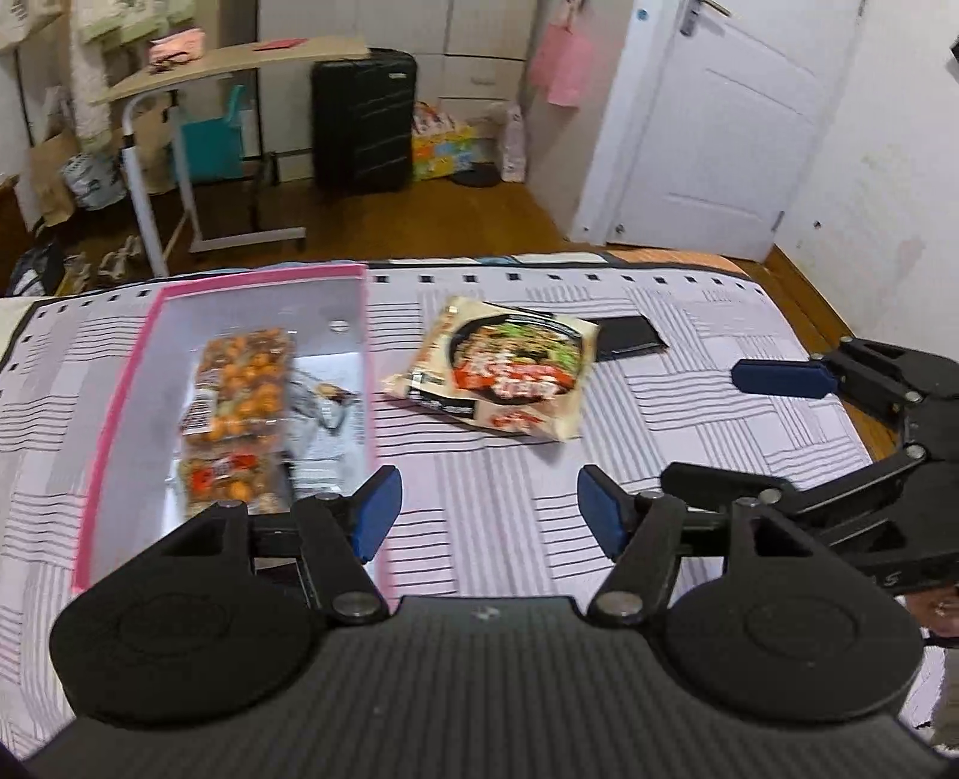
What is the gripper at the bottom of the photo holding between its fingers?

Nothing

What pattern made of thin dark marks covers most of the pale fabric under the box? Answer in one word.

Lines

Would a 300 mm slot accommodate the noodle packet at pixel (504, 369) widthwise?

yes

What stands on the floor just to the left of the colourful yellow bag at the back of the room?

A black suitcase

